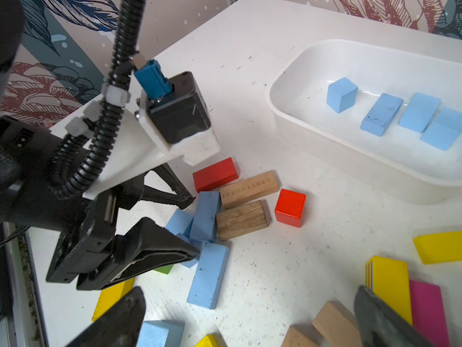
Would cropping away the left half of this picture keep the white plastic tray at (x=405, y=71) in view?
yes
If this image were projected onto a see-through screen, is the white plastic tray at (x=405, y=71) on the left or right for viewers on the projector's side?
right
